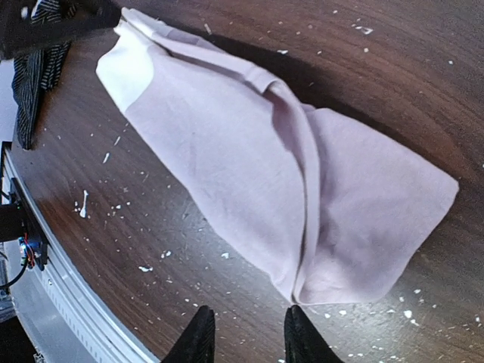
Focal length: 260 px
Along the line the hand is pointing, how far ahead of the fingertips does the striped cloth located at (x=30, y=91) lie? (Unit: m) Just the number.
=> 0.226
Which direction and how far sideways to align the fingertips with the striped cloth located at (x=30, y=91)? (Unit: m) Just the number. Positive means right.
=> -0.306
To aim the TCP right at the striped cloth located at (x=30, y=91), is that up or down in the image?
=> up
